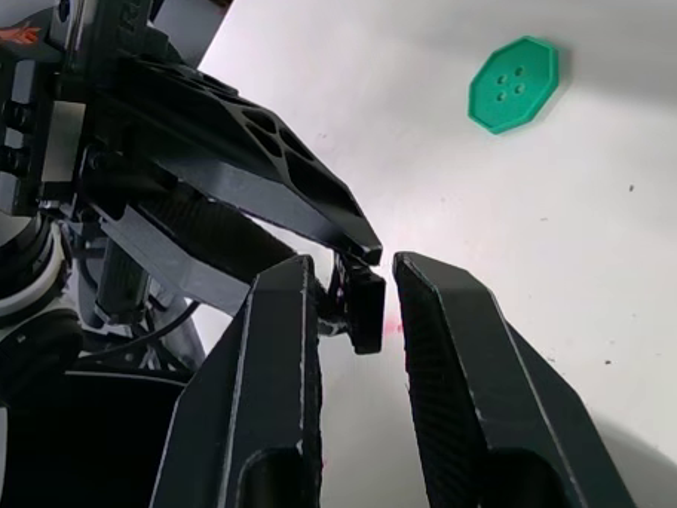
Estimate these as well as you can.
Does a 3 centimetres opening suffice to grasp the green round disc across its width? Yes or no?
no
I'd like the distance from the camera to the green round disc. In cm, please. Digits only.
26.3
